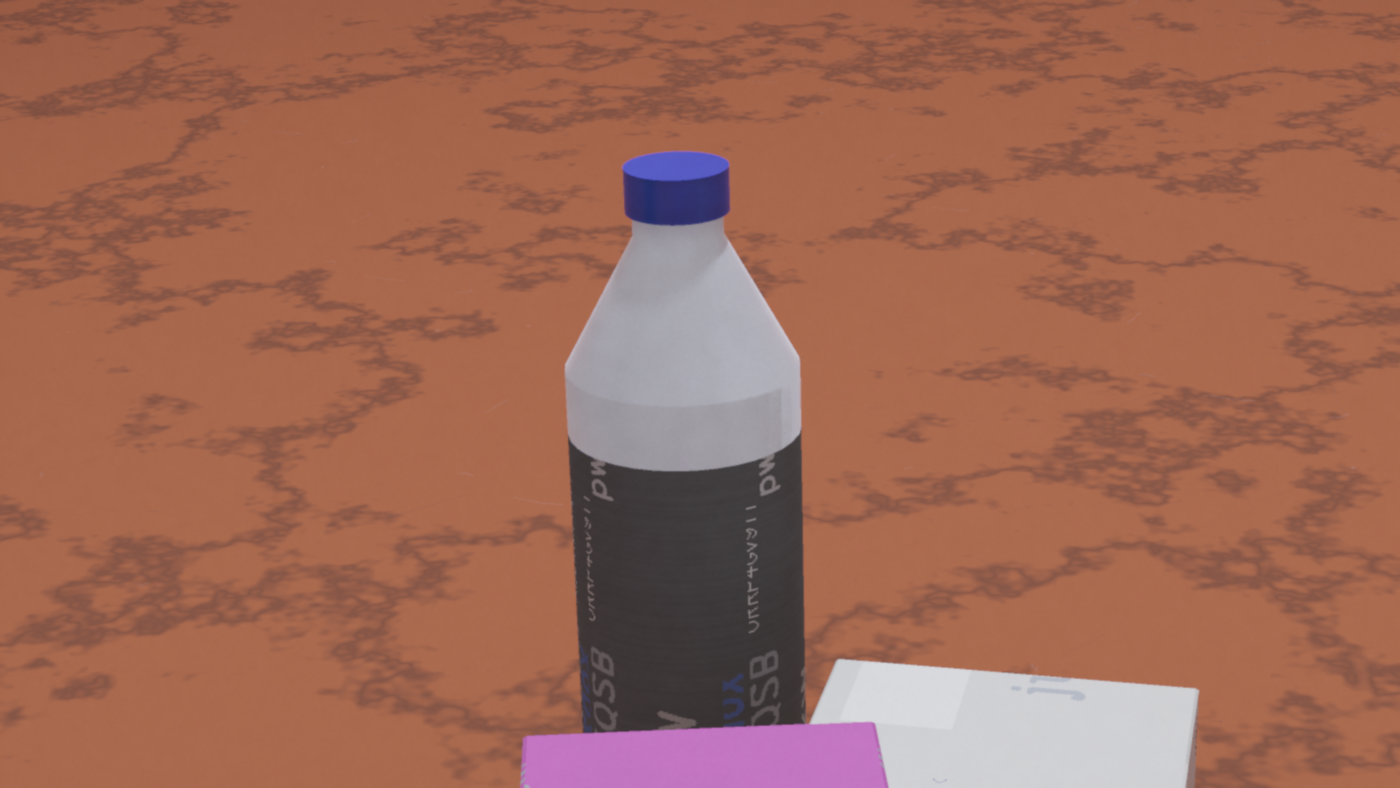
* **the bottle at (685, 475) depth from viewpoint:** 0.729 m
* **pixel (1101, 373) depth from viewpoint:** 1.125 m
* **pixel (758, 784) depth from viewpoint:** 0.466 m
